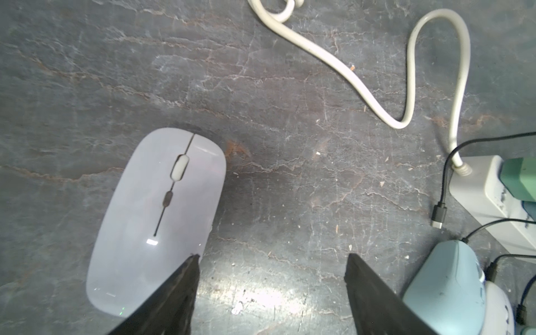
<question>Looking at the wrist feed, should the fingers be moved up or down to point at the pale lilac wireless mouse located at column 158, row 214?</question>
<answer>Head up to aim at the pale lilac wireless mouse located at column 158, row 214.</answer>
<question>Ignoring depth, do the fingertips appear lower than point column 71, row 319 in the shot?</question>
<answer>No.</answer>
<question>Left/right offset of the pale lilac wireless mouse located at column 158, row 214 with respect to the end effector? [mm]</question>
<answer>Close to 65 millimeters to the left.</answer>
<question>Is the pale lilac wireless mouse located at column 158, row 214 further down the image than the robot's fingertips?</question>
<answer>No.</answer>
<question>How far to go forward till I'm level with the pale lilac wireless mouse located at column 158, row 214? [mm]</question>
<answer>21 millimeters forward.</answer>
